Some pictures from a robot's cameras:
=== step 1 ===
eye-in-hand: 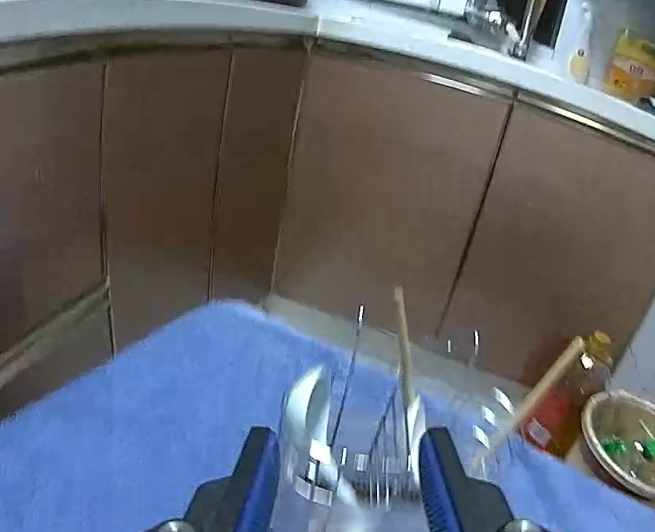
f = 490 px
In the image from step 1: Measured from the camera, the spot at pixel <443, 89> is nine hundred thirty-seven millimetres away.
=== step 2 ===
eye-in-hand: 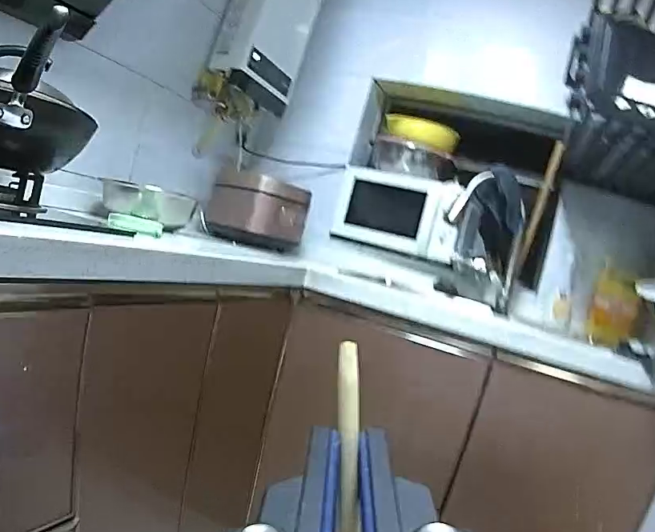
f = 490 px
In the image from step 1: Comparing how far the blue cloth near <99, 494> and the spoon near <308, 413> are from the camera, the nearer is the spoon.
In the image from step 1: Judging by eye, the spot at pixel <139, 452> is three hundred sixty-two millimetres from the camera.
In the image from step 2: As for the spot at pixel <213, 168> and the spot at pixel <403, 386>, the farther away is the spot at pixel <213, 168>.
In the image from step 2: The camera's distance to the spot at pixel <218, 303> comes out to eight hundred millimetres.
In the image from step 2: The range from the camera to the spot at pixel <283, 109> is one thousand six hundred twenty-five millimetres.
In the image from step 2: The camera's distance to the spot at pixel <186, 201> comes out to one thousand one hundred ten millimetres.
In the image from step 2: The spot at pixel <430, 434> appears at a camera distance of nine hundred sixty-seven millimetres.
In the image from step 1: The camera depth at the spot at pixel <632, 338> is nine hundred seventy-two millimetres.
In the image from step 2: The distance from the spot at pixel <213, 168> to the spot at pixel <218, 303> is nine hundred five millimetres.
